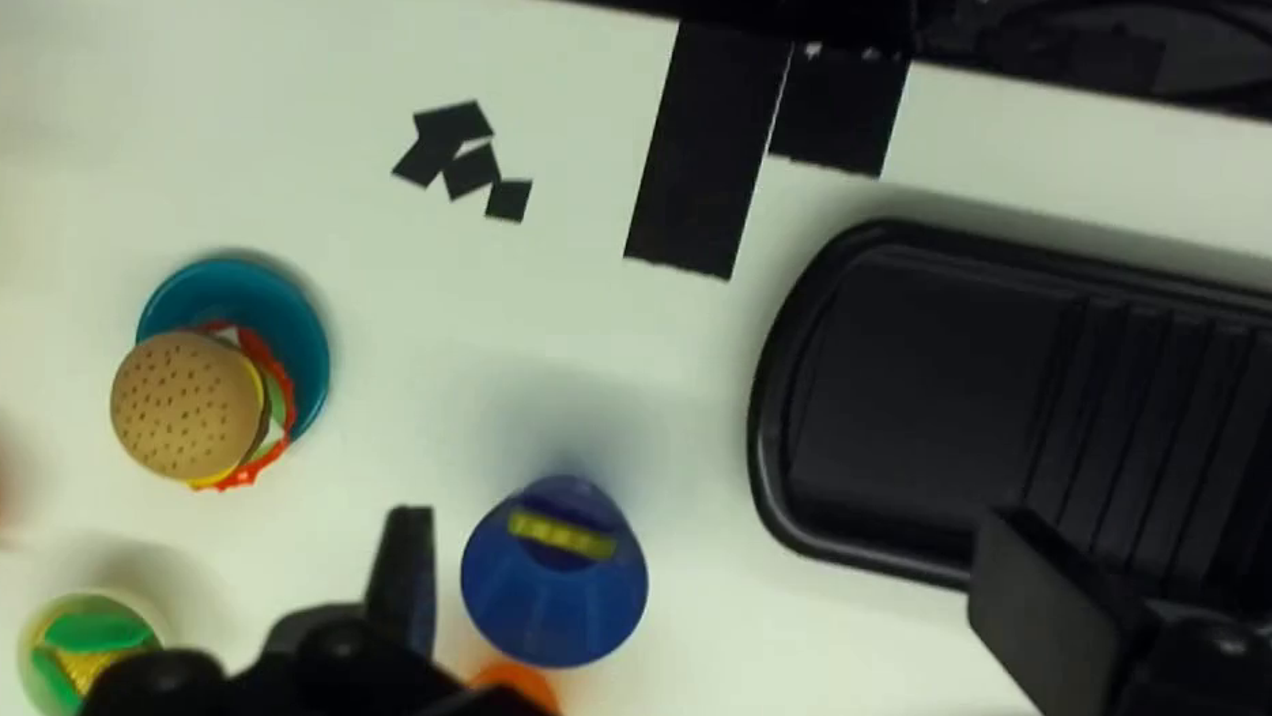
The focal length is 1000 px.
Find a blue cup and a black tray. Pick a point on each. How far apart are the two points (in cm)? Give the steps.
Blue cup: pixel (557, 607), depth ≈ 43.1 cm
Black tray: pixel (909, 425), depth ≈ 45.5 cm
Gap across the image ≈ 18.0 cm
Depth gap = 45.5 − 43.1 = 2.4 cm
Distance = √(gap across the image² + depth gap²) = √(18.0² + 2.4²) = 18.2 cm
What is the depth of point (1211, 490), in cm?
44.2
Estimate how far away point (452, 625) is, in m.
0.506
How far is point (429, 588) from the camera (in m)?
0.144
